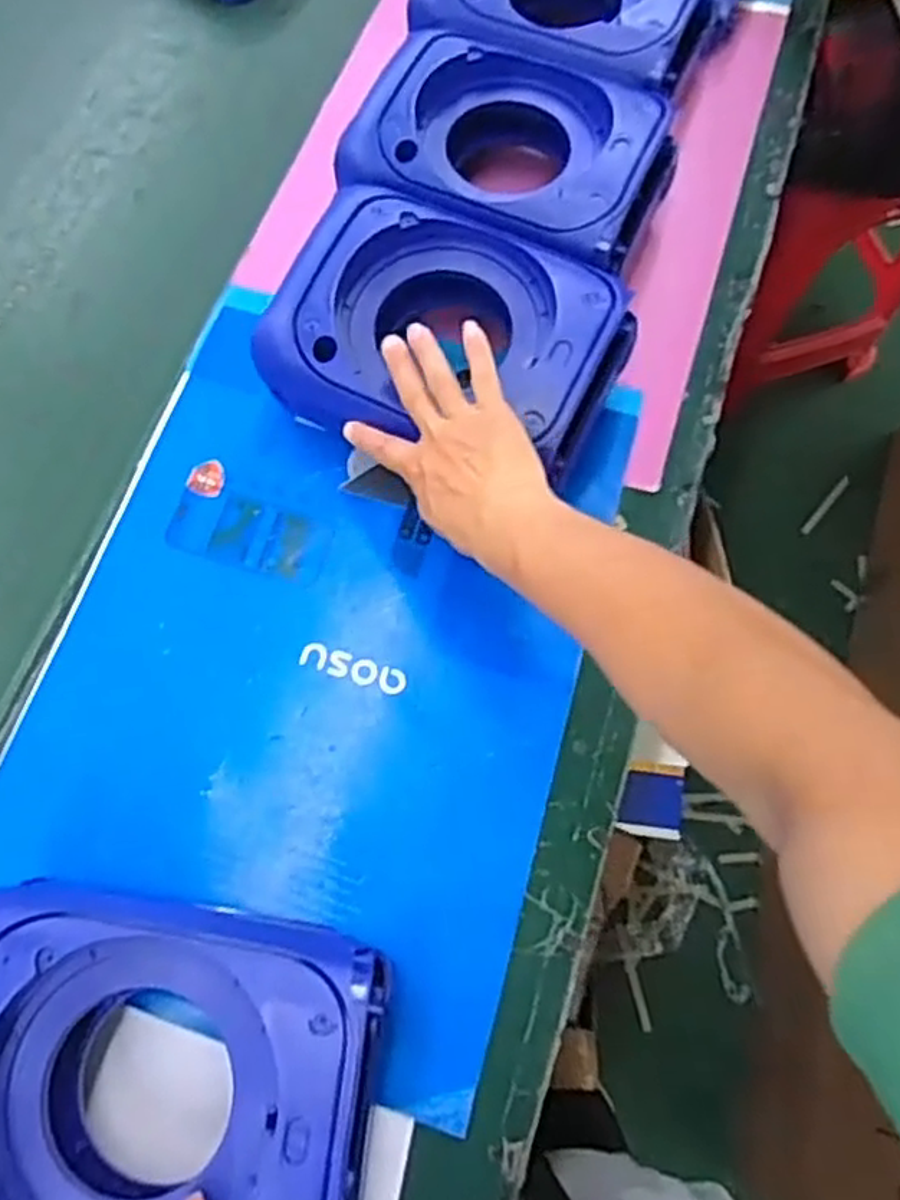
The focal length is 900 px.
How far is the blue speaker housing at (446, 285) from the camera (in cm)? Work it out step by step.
Endpoints: (282, 282), (604, 399)
Actual span ≈ 24.0 cm
Apparent span = √((604 - 282)² + (399 - 282)²) = 343 px
Distance = focal length × actual span / apparent span = 900 × 24.0 / 343 = 63.0 cm
